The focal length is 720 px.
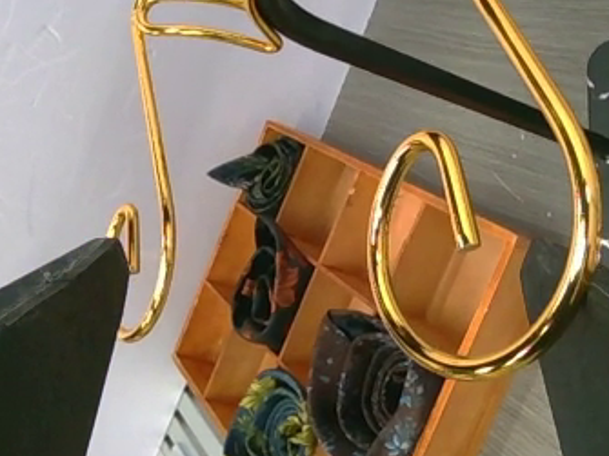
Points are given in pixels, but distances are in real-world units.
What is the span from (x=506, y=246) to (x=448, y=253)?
3.70 inches

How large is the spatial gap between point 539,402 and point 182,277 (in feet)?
1.359

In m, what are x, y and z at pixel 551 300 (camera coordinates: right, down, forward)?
(0.045, 0.013, 0.130)

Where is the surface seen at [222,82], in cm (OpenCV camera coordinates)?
(-8.0, -14.3, 69.4)

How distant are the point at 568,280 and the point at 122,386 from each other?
2.267 ft

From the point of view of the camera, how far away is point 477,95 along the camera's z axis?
323mm

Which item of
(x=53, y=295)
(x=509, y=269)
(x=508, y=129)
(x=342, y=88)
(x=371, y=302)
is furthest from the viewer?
(x=342, y=88)

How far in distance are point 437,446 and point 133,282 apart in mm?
382

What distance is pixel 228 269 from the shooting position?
714 millimetres

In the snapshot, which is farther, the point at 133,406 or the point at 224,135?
the point at 133,406

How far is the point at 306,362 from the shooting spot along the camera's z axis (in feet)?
1.887

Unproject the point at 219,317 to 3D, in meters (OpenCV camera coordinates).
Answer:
(-0.083, 0.086, 0.715)

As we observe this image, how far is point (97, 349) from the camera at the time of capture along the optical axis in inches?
5.40

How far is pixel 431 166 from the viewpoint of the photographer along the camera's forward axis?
22.04 inches

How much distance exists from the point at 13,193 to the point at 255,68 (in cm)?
25.3

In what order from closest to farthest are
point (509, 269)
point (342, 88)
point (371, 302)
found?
point (509, 269) → point (371, 302) → point (342, 88)

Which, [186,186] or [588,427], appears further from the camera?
[186,186]

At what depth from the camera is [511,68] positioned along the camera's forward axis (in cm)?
51.3

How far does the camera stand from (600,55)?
424mm

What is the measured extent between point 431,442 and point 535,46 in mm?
281

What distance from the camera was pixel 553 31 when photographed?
488mm

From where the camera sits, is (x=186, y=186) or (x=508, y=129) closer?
(x=508, y=129)

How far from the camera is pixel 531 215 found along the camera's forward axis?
0.468 meters
